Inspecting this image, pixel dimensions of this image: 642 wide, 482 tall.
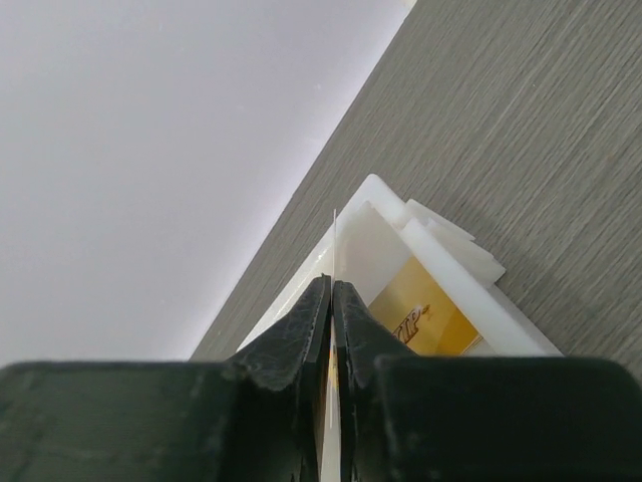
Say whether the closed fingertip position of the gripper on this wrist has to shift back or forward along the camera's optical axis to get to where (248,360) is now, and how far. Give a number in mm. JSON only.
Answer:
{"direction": "back", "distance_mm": 67}

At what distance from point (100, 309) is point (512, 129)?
0.371 meters

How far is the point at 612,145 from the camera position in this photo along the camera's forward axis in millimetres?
193

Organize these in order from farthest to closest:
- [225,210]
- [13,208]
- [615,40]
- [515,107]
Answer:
1. [225,210]
2. [13,208]
3. [515,107]
4. [615,40]

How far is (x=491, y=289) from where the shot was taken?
209mm

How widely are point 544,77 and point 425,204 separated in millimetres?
95

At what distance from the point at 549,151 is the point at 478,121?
5.3cm

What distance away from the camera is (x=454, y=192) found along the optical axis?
0.254m

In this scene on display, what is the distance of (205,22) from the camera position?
311 millimetres

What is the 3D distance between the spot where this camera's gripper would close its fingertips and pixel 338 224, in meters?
0.052

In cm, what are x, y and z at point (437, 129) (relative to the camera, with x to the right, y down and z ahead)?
(7.6, -7.3, 28.1)

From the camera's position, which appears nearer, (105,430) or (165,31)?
(105,430)

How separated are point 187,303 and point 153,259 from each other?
6.1cm

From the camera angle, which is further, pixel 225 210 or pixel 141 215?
pixel 225 210

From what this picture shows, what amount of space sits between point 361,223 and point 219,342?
269 millimetres

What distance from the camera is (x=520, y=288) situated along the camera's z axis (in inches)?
8.12

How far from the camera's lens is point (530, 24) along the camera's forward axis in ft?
0.822

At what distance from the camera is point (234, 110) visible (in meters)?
0.351

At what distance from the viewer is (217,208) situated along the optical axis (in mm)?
390

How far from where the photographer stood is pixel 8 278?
358 millimetres

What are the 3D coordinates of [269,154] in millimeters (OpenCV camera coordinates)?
(-45, -76, 381)

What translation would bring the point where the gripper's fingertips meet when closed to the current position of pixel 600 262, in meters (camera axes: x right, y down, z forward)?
(0.119, -0.008, 0.033)

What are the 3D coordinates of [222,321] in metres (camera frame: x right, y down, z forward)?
(-0.094, 0.077, 0.420)

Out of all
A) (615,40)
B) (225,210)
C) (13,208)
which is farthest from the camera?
(225,210)

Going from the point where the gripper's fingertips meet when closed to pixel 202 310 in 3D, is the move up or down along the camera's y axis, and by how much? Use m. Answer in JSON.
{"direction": "down", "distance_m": 0.053}

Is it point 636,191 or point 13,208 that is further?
point 13,208

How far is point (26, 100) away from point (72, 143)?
3.7 centimetres
